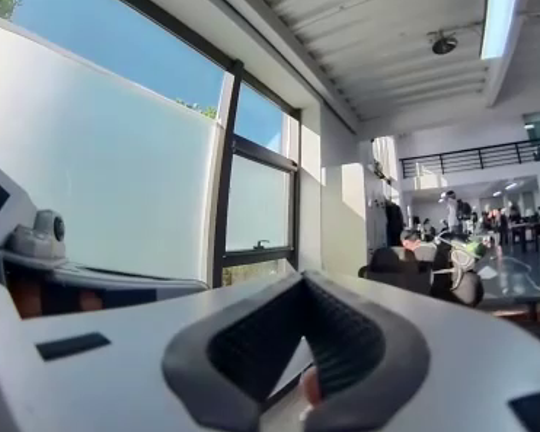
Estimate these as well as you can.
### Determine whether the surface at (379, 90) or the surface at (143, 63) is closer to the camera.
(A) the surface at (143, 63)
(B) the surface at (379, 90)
(A) the surface at (143, 63)

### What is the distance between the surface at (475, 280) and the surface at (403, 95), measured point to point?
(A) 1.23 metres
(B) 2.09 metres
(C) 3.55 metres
(B) 2.09 metres

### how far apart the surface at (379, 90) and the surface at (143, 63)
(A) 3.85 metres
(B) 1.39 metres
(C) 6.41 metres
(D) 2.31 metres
(D) 2.31 metres

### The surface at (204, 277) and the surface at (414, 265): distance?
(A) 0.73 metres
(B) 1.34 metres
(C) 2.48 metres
(B) 1.34 metres

